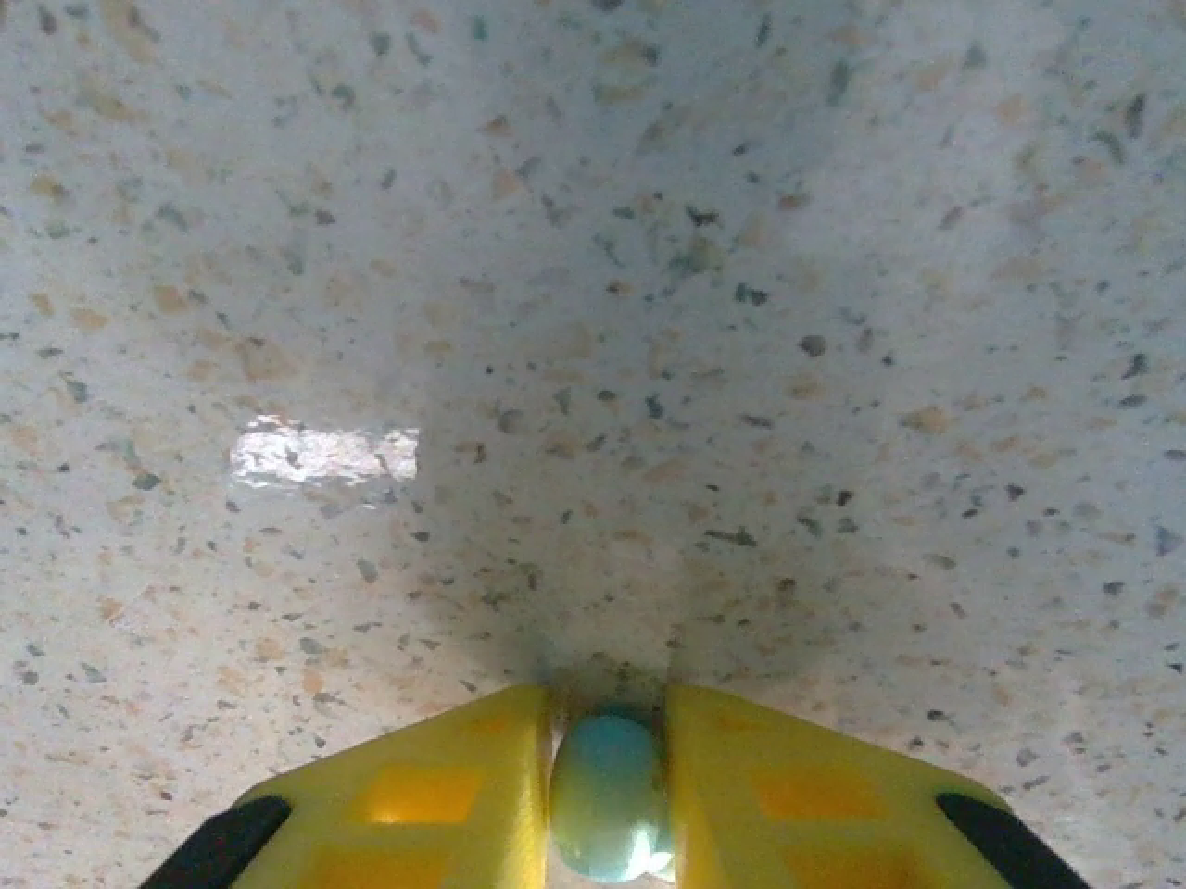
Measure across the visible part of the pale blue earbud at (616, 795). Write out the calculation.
Physical size ≈ 1.4 cm
Endpoints: (552, 801), (665, 792)
Size in pixels = √((665 - 552)² + (801 - 792)²) = 113 px
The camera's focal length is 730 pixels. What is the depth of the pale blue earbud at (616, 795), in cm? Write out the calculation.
Distance from the camera = focal length × physical size / size in pixels = 730 × 1.4 / 113 = 9.0 cm
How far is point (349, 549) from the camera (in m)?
0.08
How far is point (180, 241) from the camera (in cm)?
6.6
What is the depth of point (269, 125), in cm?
6.1
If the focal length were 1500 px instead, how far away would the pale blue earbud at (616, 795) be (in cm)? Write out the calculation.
Distance from the camera = focal length × physical size / size in pixels = 1500 × 1.4 / 113 = 18.6 cm
